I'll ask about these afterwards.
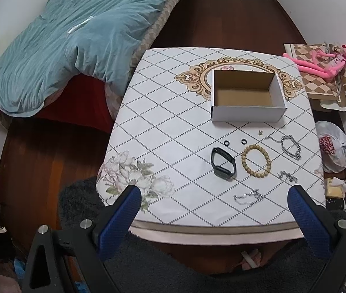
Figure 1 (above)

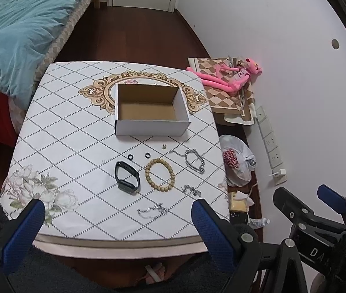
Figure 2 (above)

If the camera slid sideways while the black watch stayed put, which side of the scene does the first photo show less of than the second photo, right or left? right
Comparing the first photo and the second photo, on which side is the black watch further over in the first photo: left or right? right
